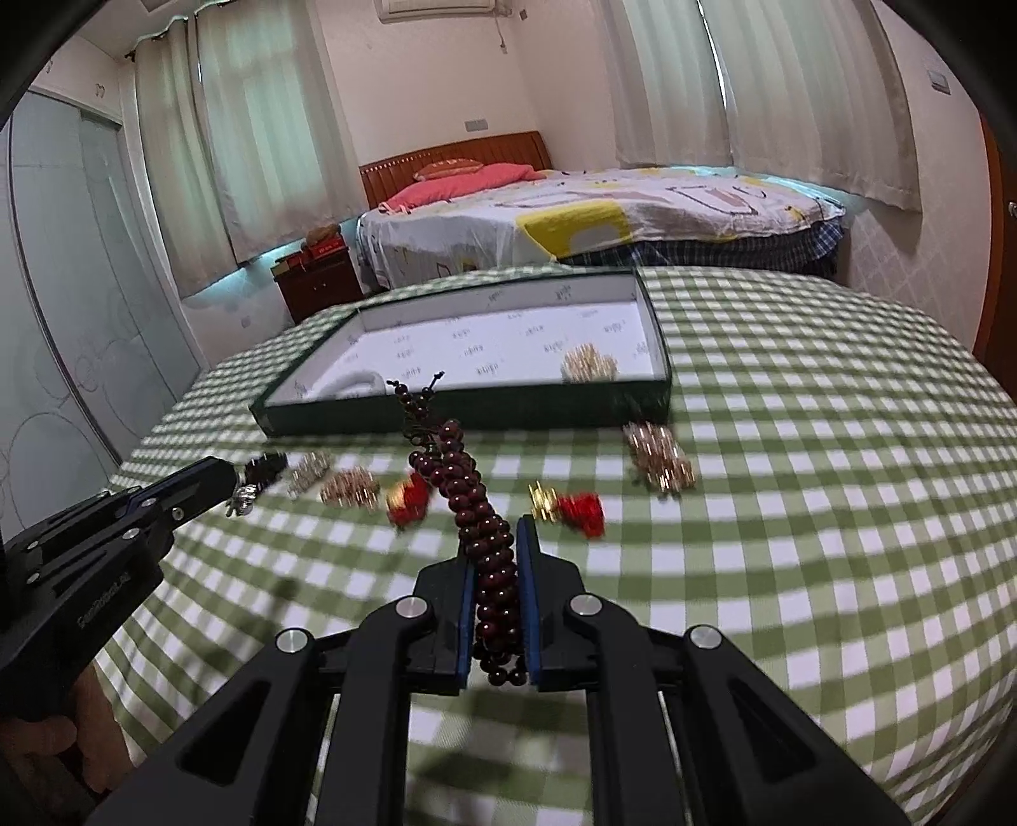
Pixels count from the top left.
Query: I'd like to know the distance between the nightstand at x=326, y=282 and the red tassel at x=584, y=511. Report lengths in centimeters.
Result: 226.4 centimeters
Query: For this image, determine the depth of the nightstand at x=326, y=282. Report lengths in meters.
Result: 1.975 meters
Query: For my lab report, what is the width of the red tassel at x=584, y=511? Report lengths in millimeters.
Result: 20 millimeters
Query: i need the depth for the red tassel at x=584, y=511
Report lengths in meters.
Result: 0.175 meters
